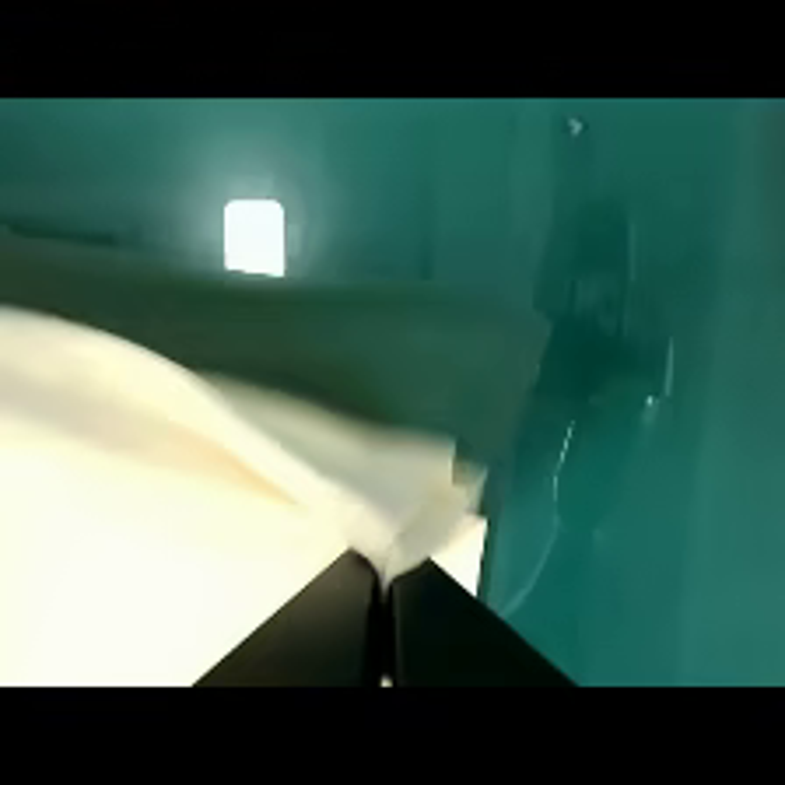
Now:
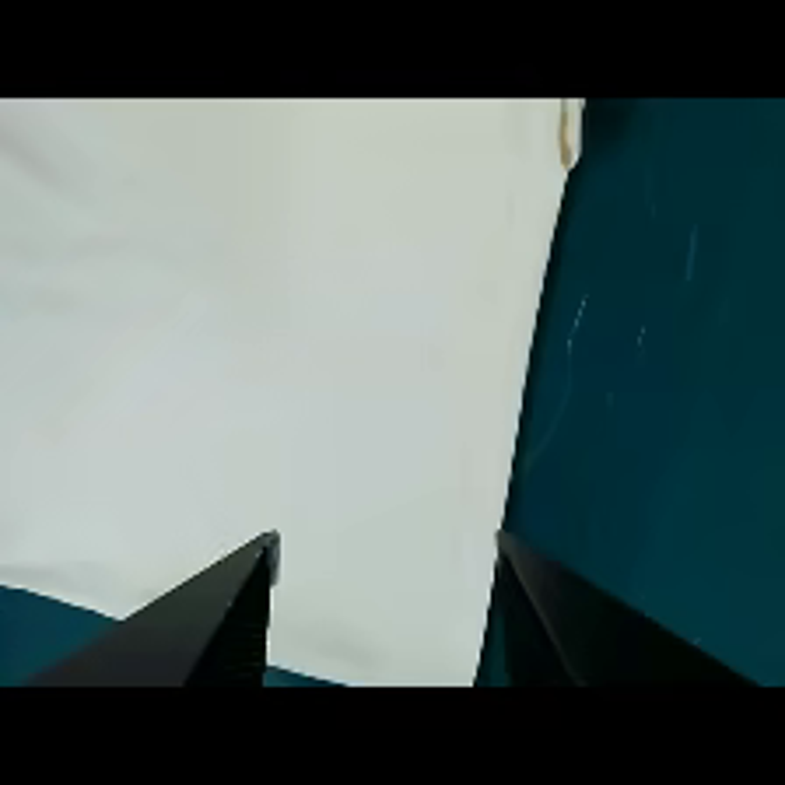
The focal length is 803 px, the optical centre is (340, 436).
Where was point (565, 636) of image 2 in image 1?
on the gripper
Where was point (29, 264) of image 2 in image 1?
out of view
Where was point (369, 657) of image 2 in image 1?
out of view
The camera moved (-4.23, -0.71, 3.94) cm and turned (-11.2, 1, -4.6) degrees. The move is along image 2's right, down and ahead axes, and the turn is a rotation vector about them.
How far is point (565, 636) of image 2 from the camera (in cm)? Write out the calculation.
Same point in image 1: it moves with the camera, so can't triangulate
Estimated depth ≈ 13.3 cm
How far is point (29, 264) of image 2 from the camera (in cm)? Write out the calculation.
Same point in image 1: out of view, so can't triangulate
Estimated depth ≈ 36.3 cm
